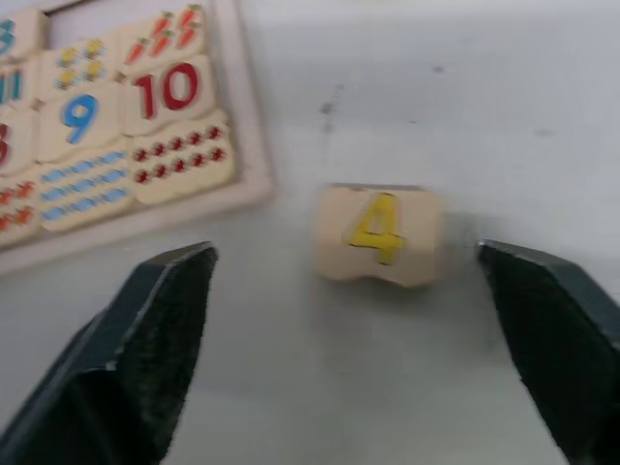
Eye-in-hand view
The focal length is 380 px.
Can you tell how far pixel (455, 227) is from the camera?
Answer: 10.6 centimetres
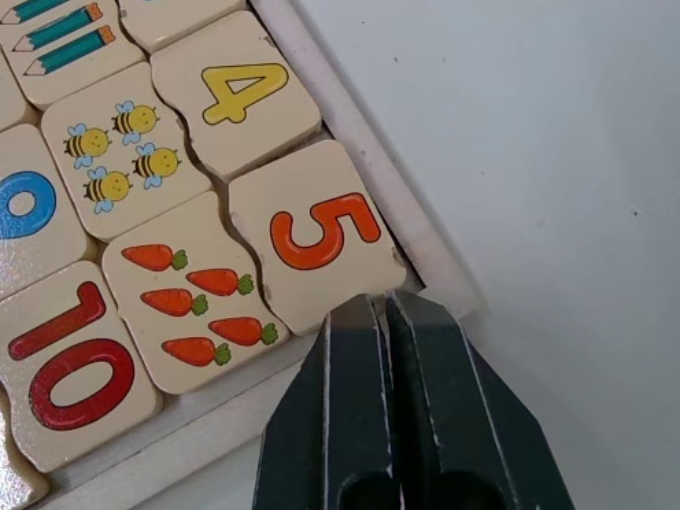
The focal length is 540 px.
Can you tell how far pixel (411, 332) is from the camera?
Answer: 8.3 centimetres
